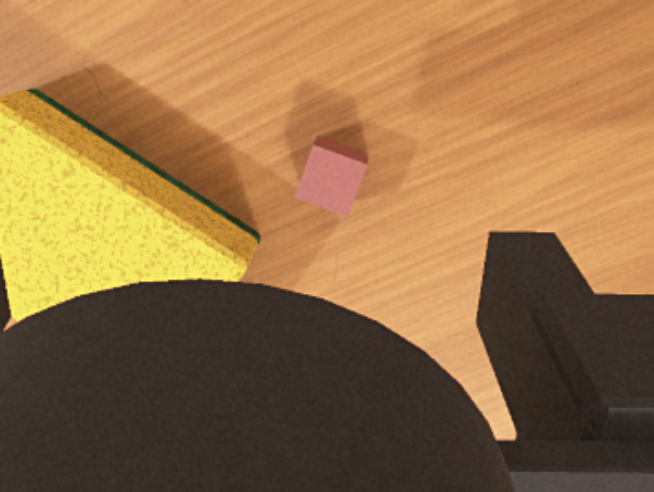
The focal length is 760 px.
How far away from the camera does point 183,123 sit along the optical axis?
26.6 centimetres

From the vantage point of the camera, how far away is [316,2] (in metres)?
0.25

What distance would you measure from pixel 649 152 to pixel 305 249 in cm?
12.3

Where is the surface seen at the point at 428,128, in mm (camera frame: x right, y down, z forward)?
(35, -41, 262)

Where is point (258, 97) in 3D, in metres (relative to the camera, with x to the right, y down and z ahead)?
(-0.024, -0.052, 0.262)

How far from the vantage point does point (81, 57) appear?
0.858 ft

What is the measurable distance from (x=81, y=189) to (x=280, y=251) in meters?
0.08

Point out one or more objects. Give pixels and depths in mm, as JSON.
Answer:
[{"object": "block", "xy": [331, 176], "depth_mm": 250}, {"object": "sponge", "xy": [81, 207], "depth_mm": 242}]

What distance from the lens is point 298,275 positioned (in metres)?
0.28

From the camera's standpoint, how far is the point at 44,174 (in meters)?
0.24

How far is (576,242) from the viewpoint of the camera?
0.27m

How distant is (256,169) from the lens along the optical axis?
0.885 ft

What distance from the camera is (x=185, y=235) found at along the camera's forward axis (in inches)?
9.57
